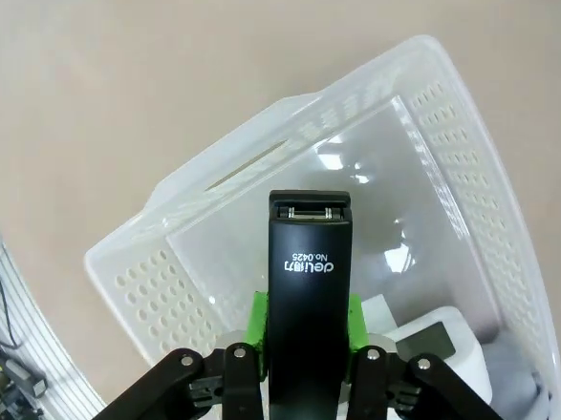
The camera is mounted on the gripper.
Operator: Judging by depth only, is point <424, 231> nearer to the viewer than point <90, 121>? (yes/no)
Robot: yes
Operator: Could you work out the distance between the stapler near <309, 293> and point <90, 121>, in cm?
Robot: 26cm
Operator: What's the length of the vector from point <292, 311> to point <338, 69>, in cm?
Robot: 16cm
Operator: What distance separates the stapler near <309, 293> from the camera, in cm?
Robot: 10cm
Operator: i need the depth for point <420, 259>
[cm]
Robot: 21cm
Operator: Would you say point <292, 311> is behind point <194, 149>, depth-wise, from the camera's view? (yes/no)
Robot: no
